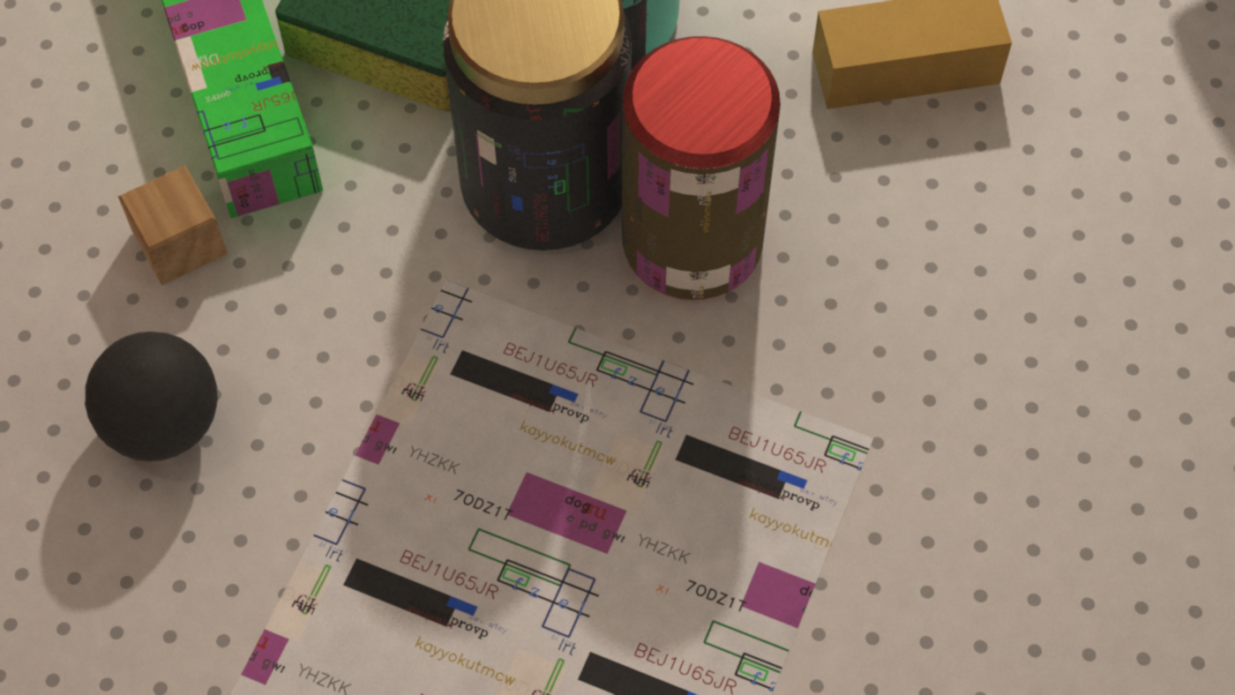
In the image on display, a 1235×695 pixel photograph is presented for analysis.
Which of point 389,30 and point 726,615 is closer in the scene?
point 726,615

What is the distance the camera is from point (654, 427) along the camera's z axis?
939mm

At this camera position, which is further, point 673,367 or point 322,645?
point 673,367

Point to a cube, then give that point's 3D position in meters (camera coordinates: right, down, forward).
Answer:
(173, 225), at (-0.201, -0.055, 0.948)

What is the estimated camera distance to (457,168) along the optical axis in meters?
1.002

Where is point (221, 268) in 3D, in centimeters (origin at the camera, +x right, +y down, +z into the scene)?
(-18.4, -3.7, 97.7)

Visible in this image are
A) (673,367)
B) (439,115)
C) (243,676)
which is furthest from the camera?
(439,115)

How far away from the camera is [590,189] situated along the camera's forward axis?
939 mm

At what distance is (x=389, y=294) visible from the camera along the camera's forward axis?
3.184ft

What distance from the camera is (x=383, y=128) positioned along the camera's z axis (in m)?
1.012

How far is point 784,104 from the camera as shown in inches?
40.11

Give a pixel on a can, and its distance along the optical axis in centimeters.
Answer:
(697, 165), 86.3 centimeters

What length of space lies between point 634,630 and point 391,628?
0.104m

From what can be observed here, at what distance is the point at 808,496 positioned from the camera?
92.4cm

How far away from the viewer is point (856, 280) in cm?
97.4

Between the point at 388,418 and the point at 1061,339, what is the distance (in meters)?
0.309

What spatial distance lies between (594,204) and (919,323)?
159 millimetres

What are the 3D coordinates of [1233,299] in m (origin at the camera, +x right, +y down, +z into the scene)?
(0.285, -0.022, 0.970)

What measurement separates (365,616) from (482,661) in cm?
5.4
